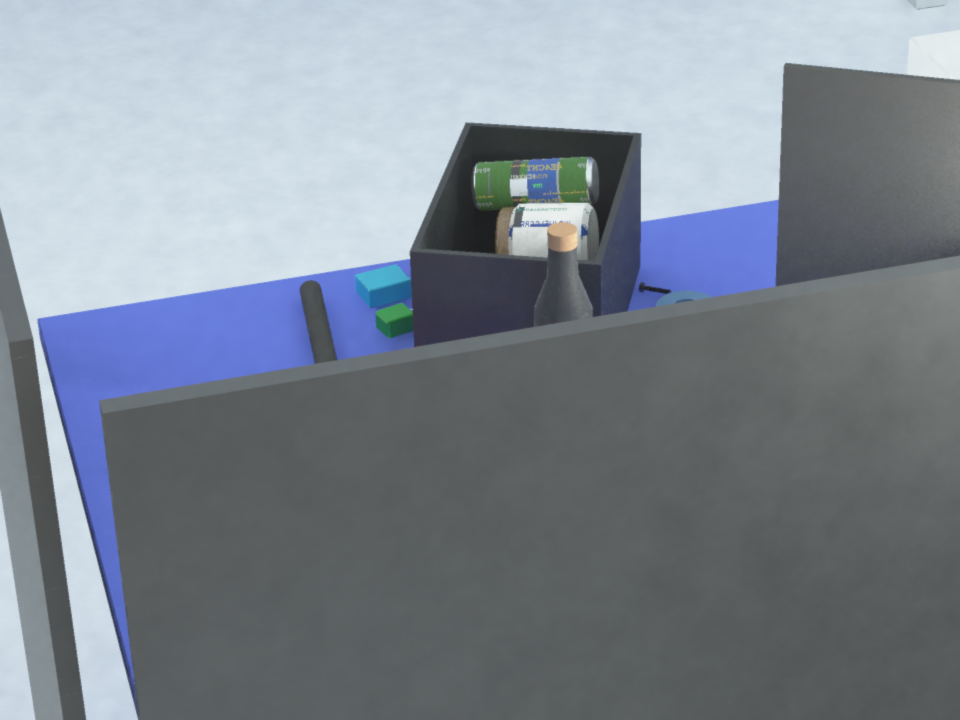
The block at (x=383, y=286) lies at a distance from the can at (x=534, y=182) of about 0.7 feet.
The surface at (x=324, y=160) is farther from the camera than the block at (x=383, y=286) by 6.5 feet.
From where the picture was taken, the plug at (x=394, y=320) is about 9.4 feet away.
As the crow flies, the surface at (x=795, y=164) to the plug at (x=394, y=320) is 1.8 feet.
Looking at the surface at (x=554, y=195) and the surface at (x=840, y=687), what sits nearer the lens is the surface at (x=840, y=687).
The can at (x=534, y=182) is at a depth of 9.3 feet.
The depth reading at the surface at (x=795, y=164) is 8.2 feet.
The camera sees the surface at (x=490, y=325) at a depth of 8.9 feet.
